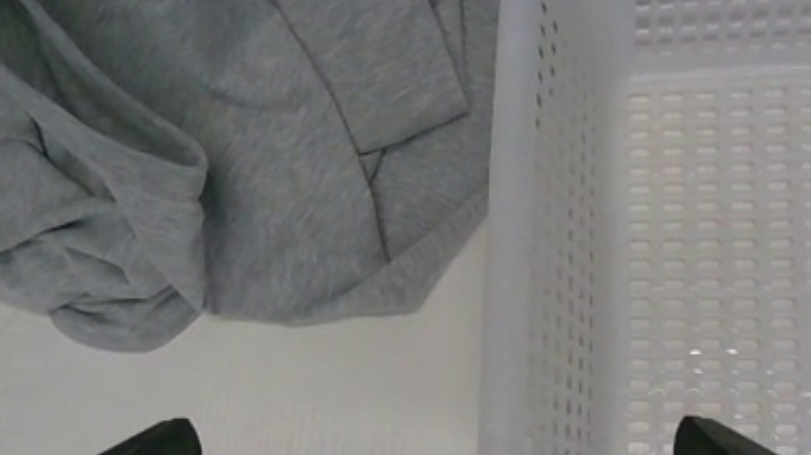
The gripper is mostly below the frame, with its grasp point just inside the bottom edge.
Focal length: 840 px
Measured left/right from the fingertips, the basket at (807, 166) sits 0.17 m right.
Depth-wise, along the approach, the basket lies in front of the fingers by 0.23 m.
